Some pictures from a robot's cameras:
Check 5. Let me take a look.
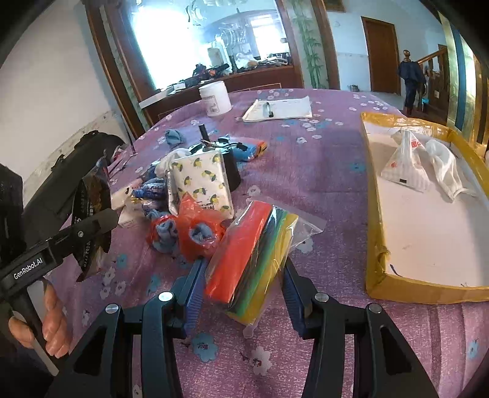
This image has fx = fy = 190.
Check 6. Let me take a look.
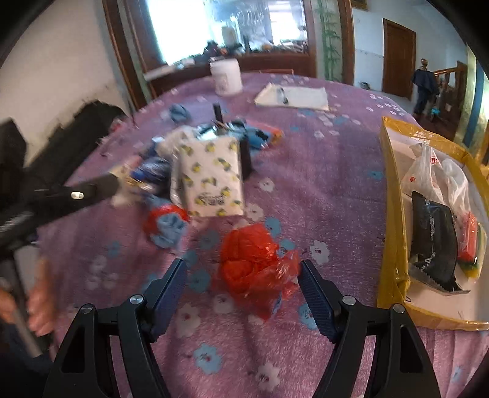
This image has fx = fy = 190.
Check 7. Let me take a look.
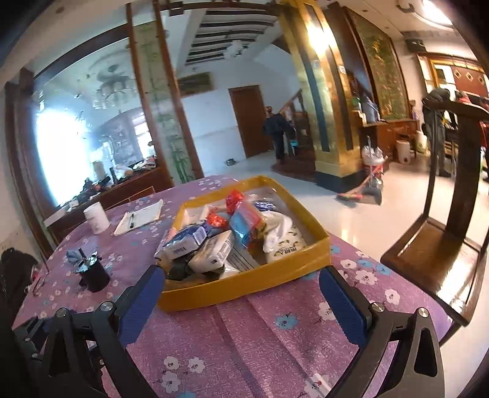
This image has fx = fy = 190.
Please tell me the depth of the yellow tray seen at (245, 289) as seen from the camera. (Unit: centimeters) 20.0 cm
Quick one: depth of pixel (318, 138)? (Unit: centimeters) 198.3 cm
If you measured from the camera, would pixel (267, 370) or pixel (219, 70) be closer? pixel (267, 370)
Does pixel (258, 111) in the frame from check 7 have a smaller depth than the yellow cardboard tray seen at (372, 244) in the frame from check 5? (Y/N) N
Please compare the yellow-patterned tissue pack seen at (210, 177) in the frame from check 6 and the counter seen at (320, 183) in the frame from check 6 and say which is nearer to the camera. the yellow-patterned tissue pack
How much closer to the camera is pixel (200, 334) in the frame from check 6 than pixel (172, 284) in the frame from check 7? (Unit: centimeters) 9.8 cm
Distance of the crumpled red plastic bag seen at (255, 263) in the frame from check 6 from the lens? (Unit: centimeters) 10.1 cm
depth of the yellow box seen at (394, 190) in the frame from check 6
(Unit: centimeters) 14.0 cm
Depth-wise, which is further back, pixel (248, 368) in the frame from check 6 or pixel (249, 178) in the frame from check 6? pixel (249, 178) in the frame from check 6
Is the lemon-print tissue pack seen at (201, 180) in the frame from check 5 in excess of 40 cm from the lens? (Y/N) N
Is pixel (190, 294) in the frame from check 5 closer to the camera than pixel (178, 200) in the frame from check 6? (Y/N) Y
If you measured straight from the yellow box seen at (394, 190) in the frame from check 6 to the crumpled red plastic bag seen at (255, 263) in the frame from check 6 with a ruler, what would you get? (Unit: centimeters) 15.7 cm
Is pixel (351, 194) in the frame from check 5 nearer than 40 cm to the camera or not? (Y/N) Y
